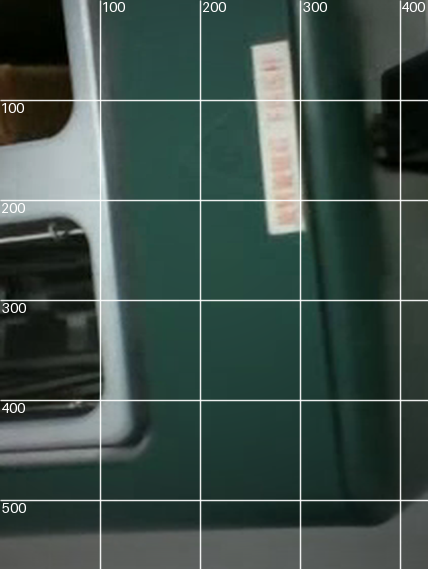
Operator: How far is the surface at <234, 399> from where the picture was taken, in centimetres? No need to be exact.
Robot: 20
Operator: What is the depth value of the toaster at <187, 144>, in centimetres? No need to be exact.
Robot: 20
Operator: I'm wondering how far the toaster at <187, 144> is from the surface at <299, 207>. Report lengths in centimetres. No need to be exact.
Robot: 2
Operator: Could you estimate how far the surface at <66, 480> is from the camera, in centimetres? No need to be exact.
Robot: 21
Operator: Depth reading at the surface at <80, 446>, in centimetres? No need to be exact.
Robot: 21
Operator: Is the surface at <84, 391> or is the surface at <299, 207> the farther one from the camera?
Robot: surface at <84, 391>
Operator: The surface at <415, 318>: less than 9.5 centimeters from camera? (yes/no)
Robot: No.
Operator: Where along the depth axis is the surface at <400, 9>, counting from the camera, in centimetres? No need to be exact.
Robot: 23
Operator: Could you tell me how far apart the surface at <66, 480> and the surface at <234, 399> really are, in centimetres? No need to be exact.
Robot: 4
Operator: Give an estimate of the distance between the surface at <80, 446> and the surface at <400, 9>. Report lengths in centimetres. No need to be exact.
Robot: 10
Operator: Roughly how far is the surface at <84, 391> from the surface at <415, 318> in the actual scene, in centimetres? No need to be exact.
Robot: 6
